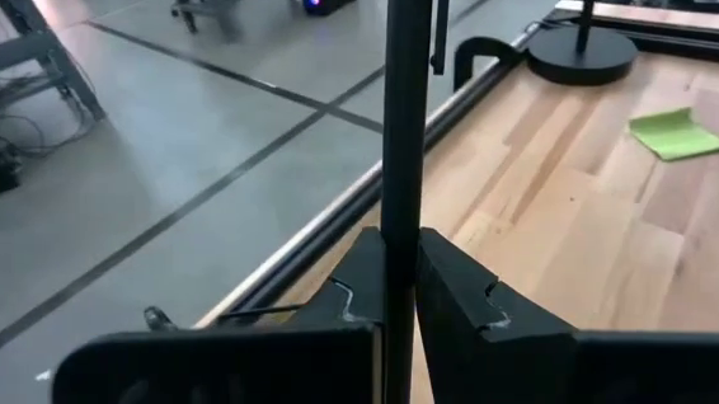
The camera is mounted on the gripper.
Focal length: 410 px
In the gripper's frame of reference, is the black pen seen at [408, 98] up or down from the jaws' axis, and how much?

Up by 4 cm.

